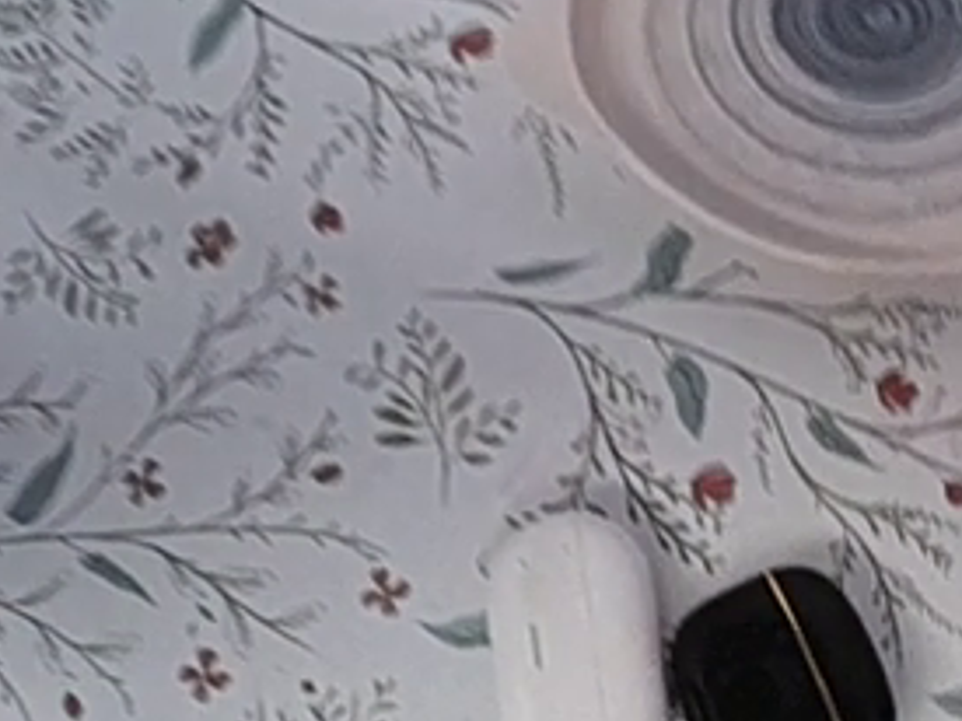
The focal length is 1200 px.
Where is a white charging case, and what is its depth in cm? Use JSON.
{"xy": [571, 586], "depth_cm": 26.1}
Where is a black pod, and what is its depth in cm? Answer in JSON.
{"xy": [781, 691], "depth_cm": 23.3}
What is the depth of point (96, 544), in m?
0.341
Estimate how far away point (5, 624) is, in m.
0.339
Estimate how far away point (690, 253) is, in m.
0.315
